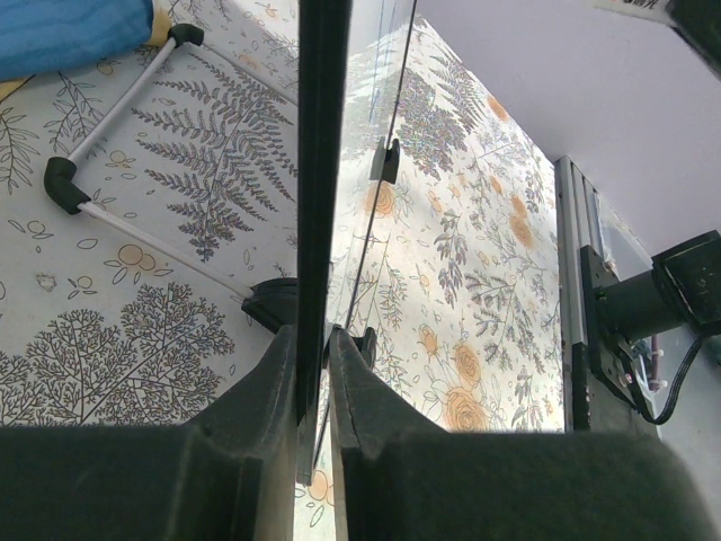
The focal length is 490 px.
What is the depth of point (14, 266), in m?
0.18
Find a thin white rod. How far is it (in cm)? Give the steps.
Location: (87, 207)
Endpoints: (82, 204), (250, 295)
Size in pixels = √((250 - 82)² + (295 - 204)²) = 191 px
True size ≈ 8.6 cm
Distance from the camera = focal length × true size / size in pixels = 490 × 8.6 / 191 = 22.1 cm
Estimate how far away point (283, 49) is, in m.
0.36
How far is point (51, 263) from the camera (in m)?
0.19
